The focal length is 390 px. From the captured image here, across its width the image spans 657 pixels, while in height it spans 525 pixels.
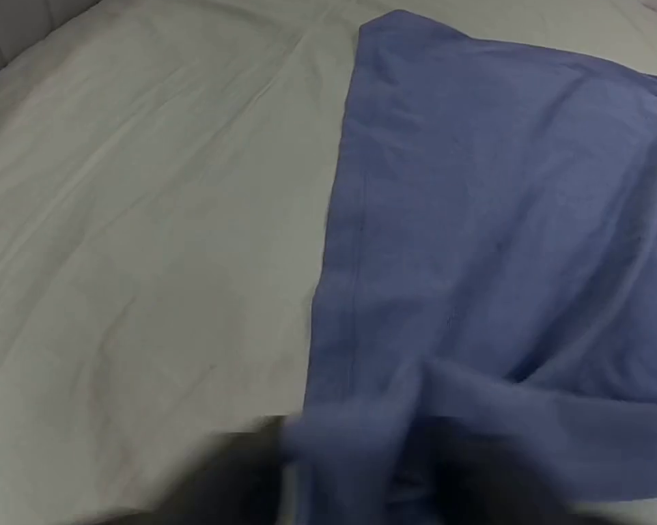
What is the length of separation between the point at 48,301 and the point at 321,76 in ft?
0.885

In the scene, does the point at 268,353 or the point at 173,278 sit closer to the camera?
the point at 268,353

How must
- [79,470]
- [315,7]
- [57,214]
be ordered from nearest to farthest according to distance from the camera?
[79,470], [57,214], [315,7]

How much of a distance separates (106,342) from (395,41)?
35.1 cm

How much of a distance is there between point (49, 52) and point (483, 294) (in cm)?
65.9

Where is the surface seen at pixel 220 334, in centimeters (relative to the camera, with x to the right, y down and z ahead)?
(-5.1, 3.4, 17.7)

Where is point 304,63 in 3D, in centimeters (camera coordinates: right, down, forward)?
(-2.5, -18.2, 32.7)

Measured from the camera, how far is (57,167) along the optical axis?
260 mm

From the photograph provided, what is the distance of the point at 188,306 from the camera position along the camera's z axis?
0.185 meters

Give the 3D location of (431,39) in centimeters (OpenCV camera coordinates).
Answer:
(9.9, -22.3, 33.7)

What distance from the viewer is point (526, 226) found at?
203 mm

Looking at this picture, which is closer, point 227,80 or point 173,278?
point 173,278

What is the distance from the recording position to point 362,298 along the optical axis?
0.596ft

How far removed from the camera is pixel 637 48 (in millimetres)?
416

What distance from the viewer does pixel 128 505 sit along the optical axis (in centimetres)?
13.0

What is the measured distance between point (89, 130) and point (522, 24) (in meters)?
0.524

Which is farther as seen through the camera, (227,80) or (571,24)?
(571,24)

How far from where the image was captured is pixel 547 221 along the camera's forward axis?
0.675ft

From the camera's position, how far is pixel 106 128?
0.285m

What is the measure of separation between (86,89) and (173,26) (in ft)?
0.512

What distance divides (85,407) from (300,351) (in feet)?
0.355

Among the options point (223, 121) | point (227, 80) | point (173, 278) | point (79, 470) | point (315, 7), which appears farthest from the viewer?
point (315, 7)

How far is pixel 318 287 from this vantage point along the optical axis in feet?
0.620
